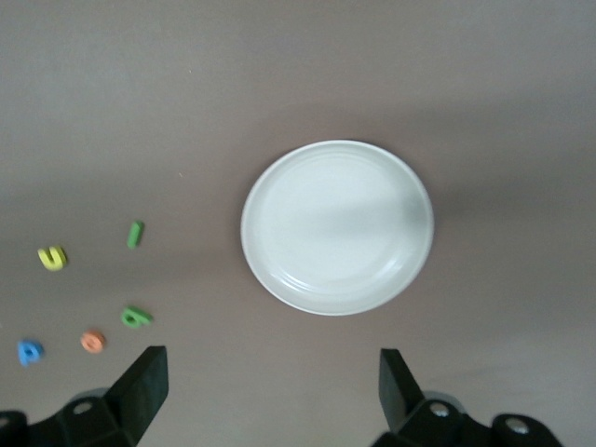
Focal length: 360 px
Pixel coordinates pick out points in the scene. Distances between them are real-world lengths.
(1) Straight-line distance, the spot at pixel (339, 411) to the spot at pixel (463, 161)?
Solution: 371 mm.
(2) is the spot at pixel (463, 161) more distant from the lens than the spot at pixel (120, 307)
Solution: No.
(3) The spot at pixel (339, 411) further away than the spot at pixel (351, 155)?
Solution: Yes.
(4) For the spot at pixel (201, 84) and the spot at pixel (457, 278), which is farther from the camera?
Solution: The spot at pixel (457, 278).
